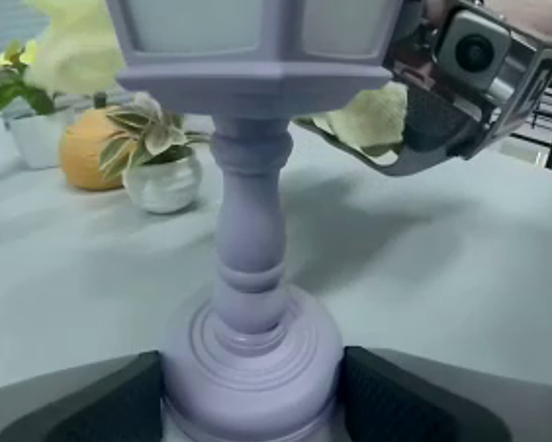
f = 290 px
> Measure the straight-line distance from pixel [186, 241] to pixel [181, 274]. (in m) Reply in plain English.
It's about 0.033 m.
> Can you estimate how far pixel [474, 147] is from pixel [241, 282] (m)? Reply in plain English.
roughly 0.140 m
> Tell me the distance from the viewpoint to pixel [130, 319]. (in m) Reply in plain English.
Approximately 0.132 m.
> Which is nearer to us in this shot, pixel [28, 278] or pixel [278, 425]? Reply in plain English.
Pixel [278, 425] is nearer.
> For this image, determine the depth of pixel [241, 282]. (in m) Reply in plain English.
0.079 m or so.
